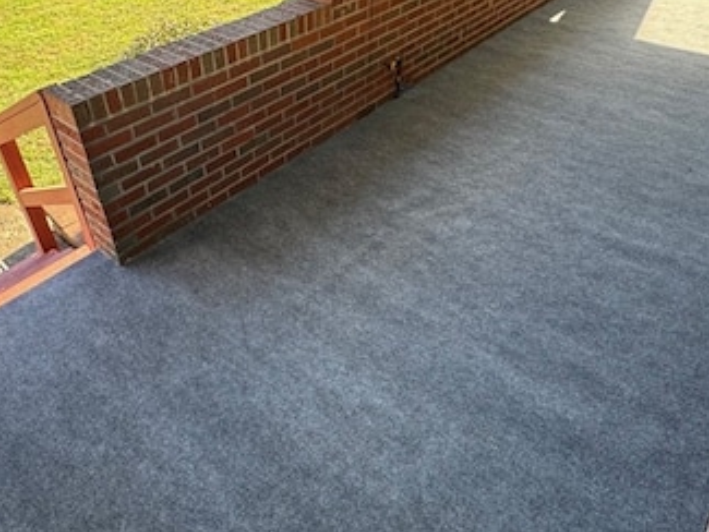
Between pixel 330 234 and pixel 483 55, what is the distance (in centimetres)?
242

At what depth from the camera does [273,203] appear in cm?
299

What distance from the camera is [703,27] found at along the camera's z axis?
496cm

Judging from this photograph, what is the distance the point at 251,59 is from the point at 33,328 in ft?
4.97

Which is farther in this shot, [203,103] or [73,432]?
[203,103]

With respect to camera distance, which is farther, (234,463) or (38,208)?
(38,208)

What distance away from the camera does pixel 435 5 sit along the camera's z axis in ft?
12.7

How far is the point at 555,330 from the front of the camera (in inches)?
94.7

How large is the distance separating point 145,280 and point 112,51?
13.2ft

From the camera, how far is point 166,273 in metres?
2.59

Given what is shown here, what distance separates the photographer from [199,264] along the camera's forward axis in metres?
2.64

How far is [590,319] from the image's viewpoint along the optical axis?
2.45 metres

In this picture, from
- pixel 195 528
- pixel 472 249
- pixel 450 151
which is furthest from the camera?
pixel 450 151

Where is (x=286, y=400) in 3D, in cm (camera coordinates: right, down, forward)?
(-24, 46, 213)

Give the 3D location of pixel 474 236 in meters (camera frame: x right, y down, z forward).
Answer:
(0.55, -0.15, 2.83)

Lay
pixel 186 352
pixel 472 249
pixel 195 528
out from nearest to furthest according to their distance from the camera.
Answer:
pixel 195 528 → pixel 186 352 → pixel 472 249

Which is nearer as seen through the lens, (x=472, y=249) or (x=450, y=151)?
(x=472, y=249)

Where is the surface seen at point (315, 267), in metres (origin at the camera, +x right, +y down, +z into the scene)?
(-0.18, -0.01, 2.65)

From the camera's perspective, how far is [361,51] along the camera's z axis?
338cm

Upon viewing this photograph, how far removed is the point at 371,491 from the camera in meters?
1.90

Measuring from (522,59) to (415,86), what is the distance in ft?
3.21

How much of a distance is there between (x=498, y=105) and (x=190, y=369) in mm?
2652

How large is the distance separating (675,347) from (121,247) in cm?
228
